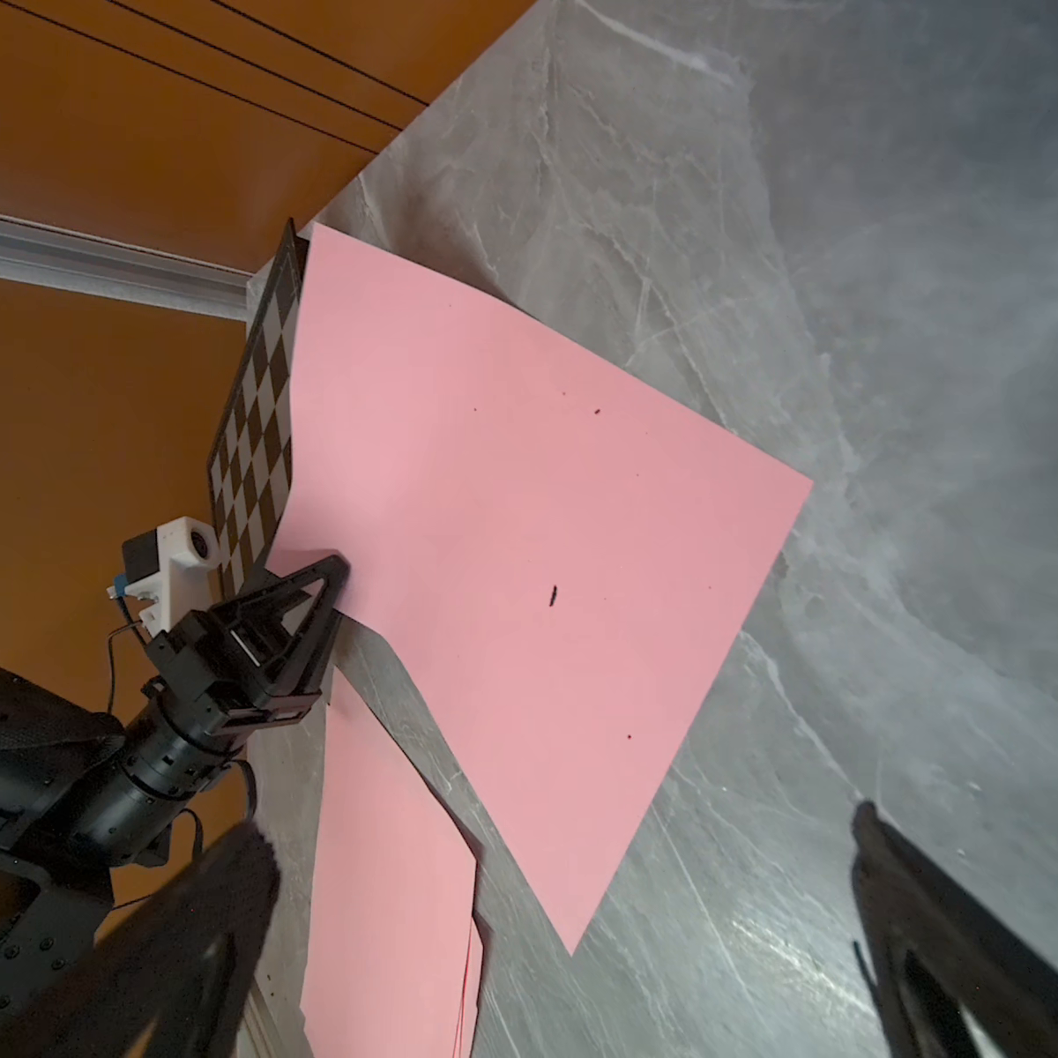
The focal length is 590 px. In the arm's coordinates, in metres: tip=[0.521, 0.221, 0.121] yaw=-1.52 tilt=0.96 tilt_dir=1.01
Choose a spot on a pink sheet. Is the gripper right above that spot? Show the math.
Pink sheet: pixel (556, 526)
Where the gripper would land: (852, 723)
Error right in the image: about -0.123 m
Error up in the image: about 0.050 m
Image right, in the arm's axes = (cos(yaw), sin(yaw)) = (cos(-1.52), sin(-1.52)) = (0.051, -0.999)
Image up, in the arm's axes = (-sin(yaw), cos(yaw)) = (0.999, 0.051)
Move = error right * image right + error up * image up = -0.123 * (0.051, -0.999) + 0.050 * (0.999, 0.051) = (0.044, 0.125) m
Target = tip + move = (0.521, 0.221) + (0.044, 0.125) = (0.565, 0.346) m
Length of the move = sqrt(0.044^2 + 0.125^2) = 0.133 m
Lined up (within 0.02 m)? 0.133 >= 0.02, so no
